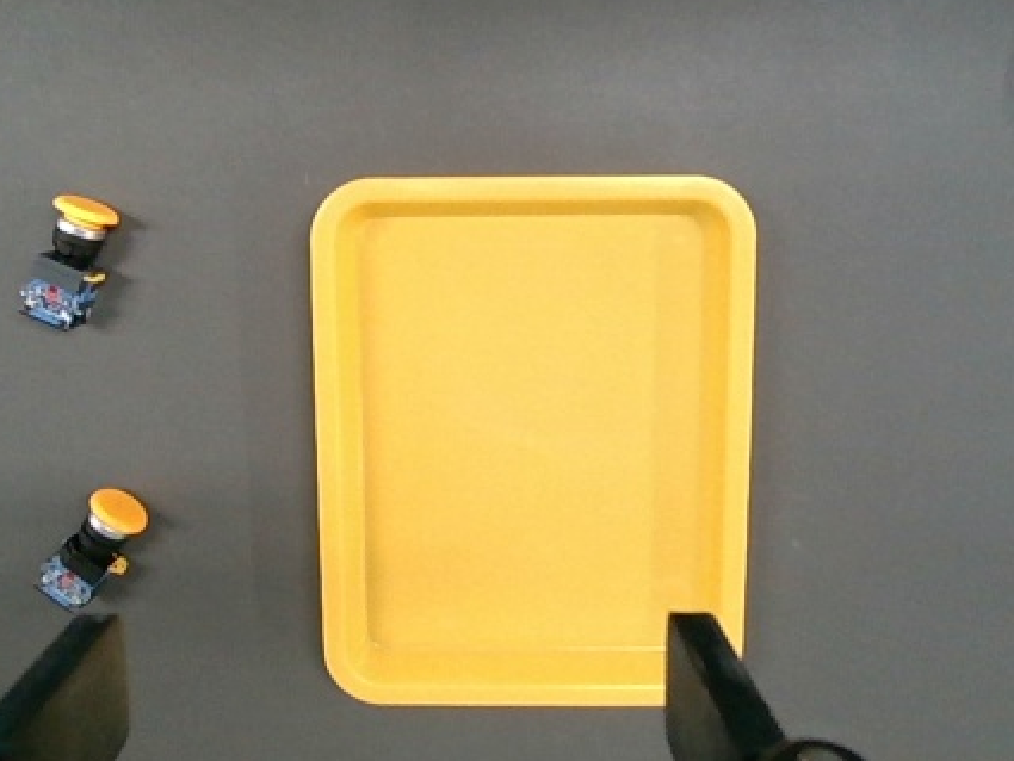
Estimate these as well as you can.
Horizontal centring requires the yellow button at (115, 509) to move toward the right.
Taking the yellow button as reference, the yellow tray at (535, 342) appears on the right side in the photo.
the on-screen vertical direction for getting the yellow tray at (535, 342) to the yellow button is down
